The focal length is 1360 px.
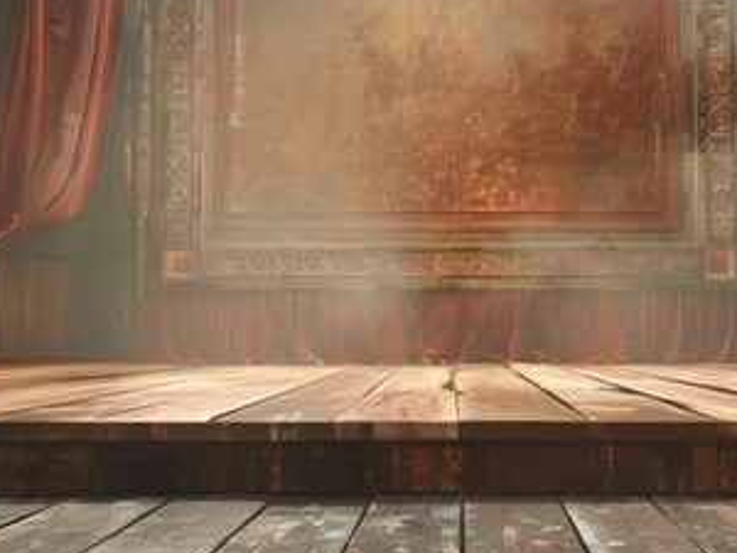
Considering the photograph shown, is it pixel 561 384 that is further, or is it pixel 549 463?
pixel 561 384

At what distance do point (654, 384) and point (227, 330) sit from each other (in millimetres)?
2323

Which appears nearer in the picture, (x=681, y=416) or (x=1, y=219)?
(x=681, y=416)

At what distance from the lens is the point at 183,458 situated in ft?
6.25

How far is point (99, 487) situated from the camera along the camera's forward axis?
1907mm

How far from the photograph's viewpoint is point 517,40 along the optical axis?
5.16m

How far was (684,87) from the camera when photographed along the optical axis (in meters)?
5.16

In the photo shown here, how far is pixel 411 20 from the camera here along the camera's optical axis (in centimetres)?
516

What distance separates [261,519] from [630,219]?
3667 millimetres

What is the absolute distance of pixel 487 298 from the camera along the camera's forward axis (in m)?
5.08

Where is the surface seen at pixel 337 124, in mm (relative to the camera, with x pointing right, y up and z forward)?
(-115, 579, 5190)

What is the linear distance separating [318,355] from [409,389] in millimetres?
2258

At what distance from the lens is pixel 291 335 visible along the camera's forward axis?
5.08 m

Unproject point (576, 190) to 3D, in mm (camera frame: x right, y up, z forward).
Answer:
(792, 328, 5155)

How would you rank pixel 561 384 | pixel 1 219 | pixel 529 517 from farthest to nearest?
pixel 1 219, pixel 561 384, pixel 529 517

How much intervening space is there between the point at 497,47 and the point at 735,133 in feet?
3.18

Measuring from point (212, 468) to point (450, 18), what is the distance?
11.5 feet

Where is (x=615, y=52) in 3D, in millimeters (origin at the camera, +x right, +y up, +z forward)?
(945, 856, 5163)

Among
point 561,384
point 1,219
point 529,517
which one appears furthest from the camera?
point 1,219

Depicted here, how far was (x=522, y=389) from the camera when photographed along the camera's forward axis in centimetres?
282

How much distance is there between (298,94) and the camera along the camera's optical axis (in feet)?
17.0

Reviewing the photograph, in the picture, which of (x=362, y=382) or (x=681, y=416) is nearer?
(x=681, y=416)

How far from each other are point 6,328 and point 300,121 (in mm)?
1331
